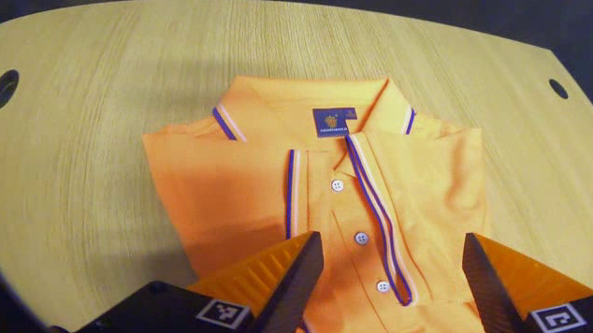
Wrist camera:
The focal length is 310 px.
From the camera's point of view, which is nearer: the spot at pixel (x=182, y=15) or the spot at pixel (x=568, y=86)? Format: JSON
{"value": "spot at pixel (x=182, y=15)"}
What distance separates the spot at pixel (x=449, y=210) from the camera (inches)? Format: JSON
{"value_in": 8.4}
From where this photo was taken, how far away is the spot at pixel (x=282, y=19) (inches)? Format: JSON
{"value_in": 11.9}
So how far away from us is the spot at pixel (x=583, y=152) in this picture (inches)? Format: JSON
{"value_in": 11.3}
